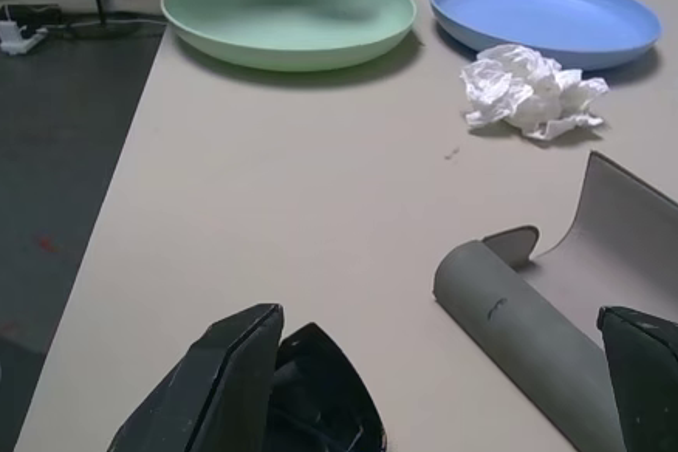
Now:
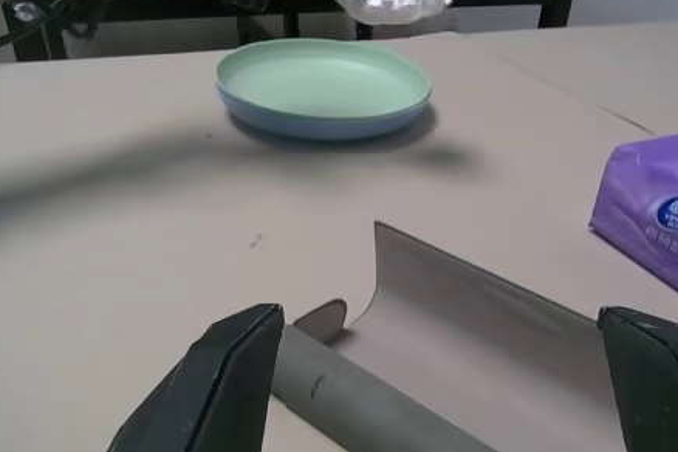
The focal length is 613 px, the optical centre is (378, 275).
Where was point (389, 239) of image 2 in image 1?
[603, 172]
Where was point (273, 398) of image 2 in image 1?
[444, 312]
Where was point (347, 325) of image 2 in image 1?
[533, 257]
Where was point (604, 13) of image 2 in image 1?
out of view
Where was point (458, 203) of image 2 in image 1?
out of view
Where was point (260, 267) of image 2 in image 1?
[452, 182]
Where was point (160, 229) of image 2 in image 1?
[358, 128]
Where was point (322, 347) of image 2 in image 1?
[509, 271]
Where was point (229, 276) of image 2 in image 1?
[419, 185]
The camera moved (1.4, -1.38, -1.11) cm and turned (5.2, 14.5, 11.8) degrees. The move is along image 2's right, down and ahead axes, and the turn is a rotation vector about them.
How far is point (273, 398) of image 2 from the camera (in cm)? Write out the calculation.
Same point in image 1: (444, 312)
Lens distortion: small
With the camera's turn undone = (444, 312) rotated by (-5.2, -14.5, -11.8) degrees = (301, 370)
Disparity in x = 301 - 273 = 28 px
Pixels from centre = 301 - 378 = -77 px
Depth = (focal length * move right - pixels from centre * move ahead) / disparity = (613 * 1.4 - (-77) * (-1.11)) / 28 = (858.2 - 85.47) / 28 = 772.73 / 28 = 27.6 cm
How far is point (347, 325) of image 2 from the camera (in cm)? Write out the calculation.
Same point in image 1: (533, 257)
Lens distortion: small
With the camera's turn undone = (533, 257) rotated by (-5.2, -14.5, -11.8) degrees = (375, 298)
Disparity in x = 375 - 347 = 28 px
Pixels from centre = 375 - 378 = -3 px
Depth = (focal length * move right - pixels from centre * move ahead) / disparity = (613 * 1.4 - (-3) * (-1.11)) / 28 = (858.2 - 3.33) / 28 = 854.87 / 28 = 30.5 cm
